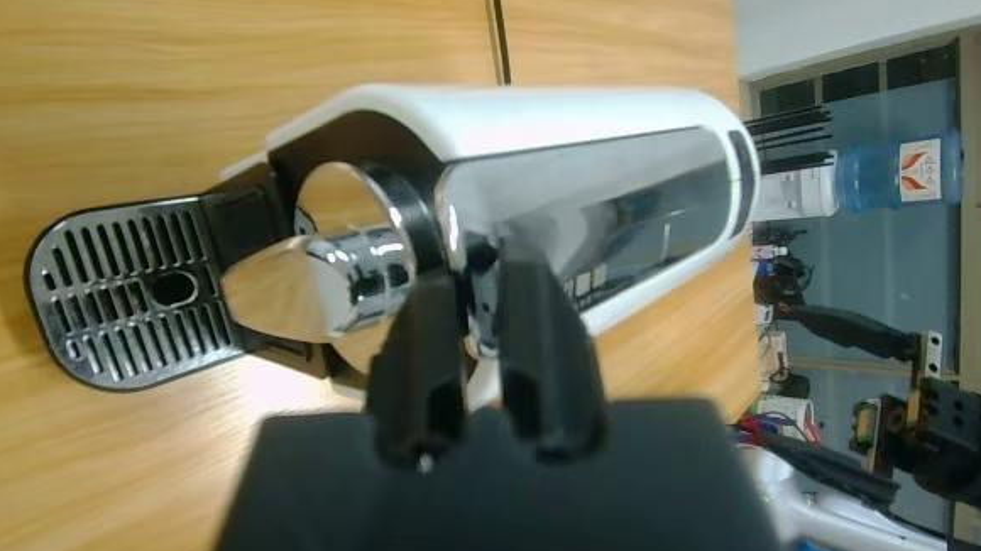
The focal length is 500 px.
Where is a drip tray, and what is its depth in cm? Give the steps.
Location: (122, 278)
Edges: (102, 209), (155, 383)
Span in the image = √((155 - 102)² + (383 - 209)²) = 182 px
Physical span ≈ 8.3 cm
Distance = focal length × physical span / span in the image = 500 × 8.3 / 182 = 22.8 cm
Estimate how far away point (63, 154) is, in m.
0.231
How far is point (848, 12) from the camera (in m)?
1.800
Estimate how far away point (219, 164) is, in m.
0.279
